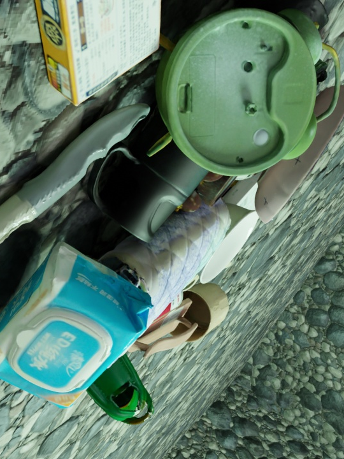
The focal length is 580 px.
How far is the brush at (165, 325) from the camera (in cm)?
84.1
